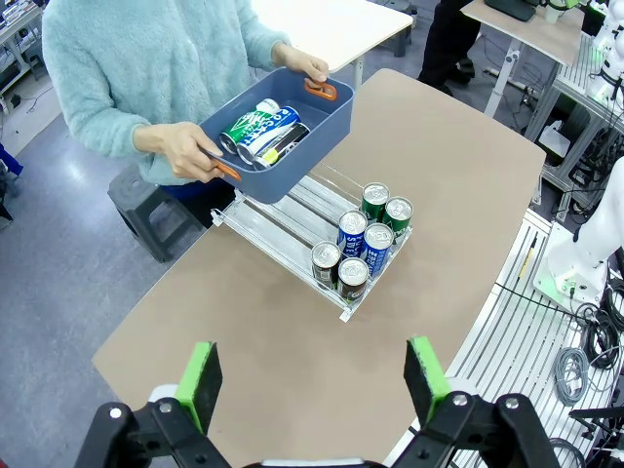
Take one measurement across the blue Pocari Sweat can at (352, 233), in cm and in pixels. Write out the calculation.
Real span ≈ 4.3 cm
Opposite edges: (339, 233), (363, 234)
Span in pixels = √((363 − 339)² + (234 − 233)²) = 24 px
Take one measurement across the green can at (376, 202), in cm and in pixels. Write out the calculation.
Real span ≈ 4.3 cm
Opposite edges: (362, 201), (385, 203)
Span in pixels = √((385 − 362)² + (203 − 201)²) = 23 px
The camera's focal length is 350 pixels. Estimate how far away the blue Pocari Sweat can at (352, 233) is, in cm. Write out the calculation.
Depth = focal length × real span / span in pixels = 350 × 4.3 / 24 = 62.7 cm
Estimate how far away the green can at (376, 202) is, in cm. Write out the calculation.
Depth = focal length × real span / span in pixels = 350 × 4.3 / 23 = 65.4 cm
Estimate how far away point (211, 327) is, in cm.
68.0
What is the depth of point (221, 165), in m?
0.570
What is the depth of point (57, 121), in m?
2.443
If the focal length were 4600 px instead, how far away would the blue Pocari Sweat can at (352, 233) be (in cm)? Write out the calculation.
Depth = focal length × real span / span in pixels = 4600 × 4.3 / 24 = 824.2 cm
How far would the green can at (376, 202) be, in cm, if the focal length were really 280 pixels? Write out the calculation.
Depth = focal length × real span / span in pixels = 280 × 4.3 / 23 = 52.3 cm
